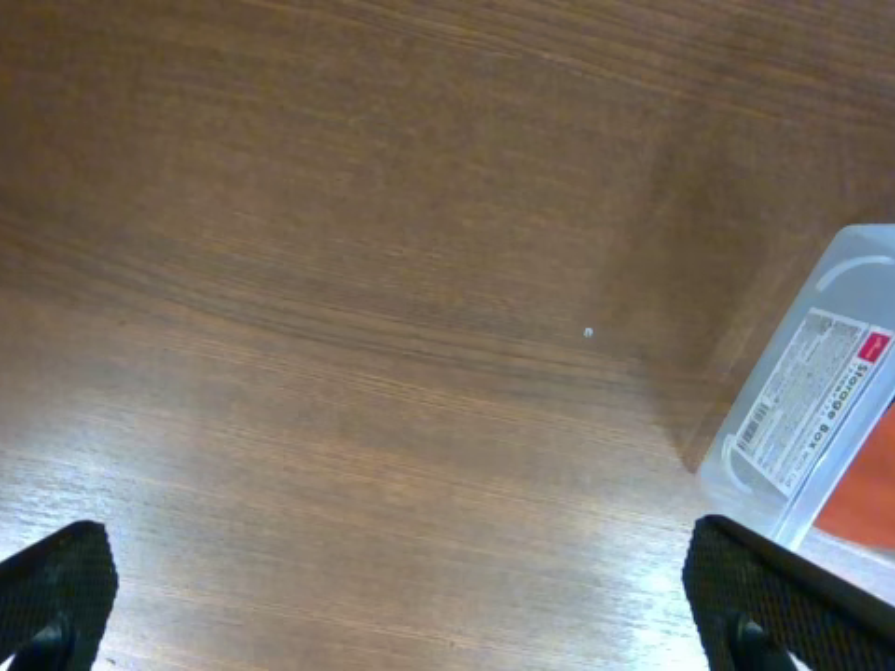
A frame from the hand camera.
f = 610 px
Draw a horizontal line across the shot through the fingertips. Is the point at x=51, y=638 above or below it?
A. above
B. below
B
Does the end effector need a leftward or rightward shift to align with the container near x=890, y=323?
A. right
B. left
A
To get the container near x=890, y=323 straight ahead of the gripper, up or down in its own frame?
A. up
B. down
B
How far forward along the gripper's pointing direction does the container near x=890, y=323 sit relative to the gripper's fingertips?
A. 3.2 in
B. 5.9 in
B
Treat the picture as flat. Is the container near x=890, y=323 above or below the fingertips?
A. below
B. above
B
